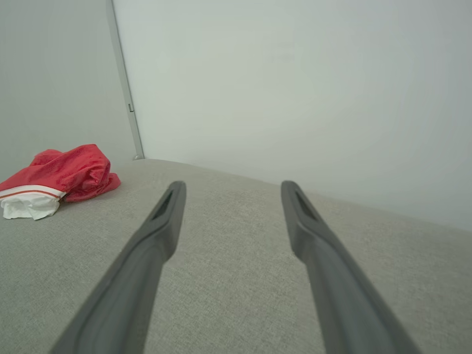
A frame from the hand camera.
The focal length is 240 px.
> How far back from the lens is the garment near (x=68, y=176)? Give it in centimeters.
About 42.6 centimeters from the camera.
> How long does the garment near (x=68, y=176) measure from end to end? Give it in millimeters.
It's about 216 millimeters long.
